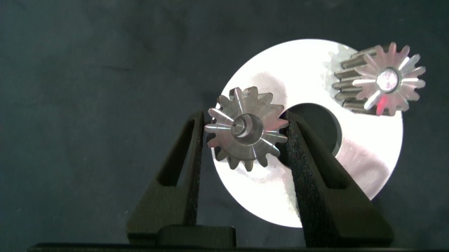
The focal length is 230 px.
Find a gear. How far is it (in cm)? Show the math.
Location: (247, 124)
Opposite edges: (243, 161), (249, 87)
Apparent size = √((249 − 243)² + (161 − 87)²) = 74 px
True size ≈ 3.5 cm
Distance from the camera = focal length × true size / apparent size = 230 × 3.5 / 74 = 10.9 cm
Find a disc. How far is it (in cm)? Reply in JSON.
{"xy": [290, 71], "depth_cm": 15.1}
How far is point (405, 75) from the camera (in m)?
0.125
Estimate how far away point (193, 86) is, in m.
0.163
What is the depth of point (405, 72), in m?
0.125
